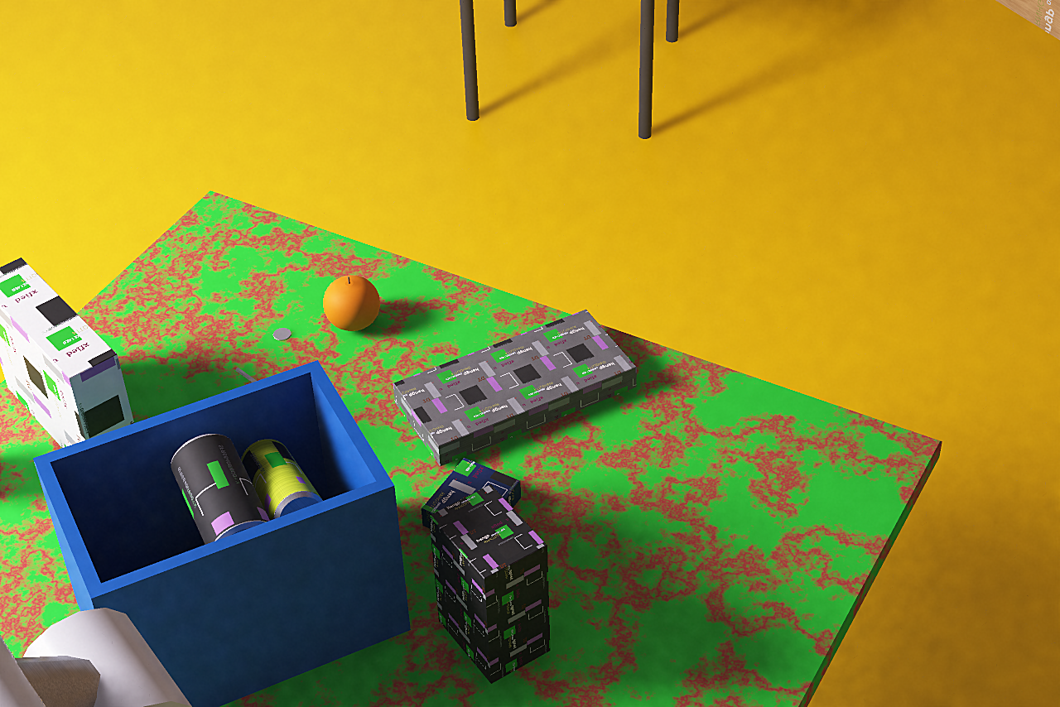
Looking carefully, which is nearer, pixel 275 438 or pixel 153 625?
pixel 153 625

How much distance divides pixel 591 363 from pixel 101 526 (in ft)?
1.977

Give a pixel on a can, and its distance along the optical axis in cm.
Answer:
[277, 478], 179.8 cm

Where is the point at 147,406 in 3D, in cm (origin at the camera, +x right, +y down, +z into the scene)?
(-45.2, 6.2, 214.1)

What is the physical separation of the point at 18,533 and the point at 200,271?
46.7 cm

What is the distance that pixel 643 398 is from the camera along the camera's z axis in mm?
2129

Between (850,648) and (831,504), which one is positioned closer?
(831,504)

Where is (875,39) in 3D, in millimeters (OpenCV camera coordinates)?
(791, -719, 4137)

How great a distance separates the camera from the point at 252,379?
216.3 centimetres

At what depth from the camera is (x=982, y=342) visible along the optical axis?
3380 millimetres

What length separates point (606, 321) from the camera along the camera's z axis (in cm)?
345.0

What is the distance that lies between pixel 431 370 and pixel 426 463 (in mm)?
123

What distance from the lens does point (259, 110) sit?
157.16 inches

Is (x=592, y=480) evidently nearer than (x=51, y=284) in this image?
Yes

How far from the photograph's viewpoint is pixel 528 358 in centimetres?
213.5

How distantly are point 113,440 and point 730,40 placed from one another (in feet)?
8.667

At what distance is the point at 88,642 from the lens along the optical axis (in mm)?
1393

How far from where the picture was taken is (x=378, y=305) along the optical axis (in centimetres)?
220.9
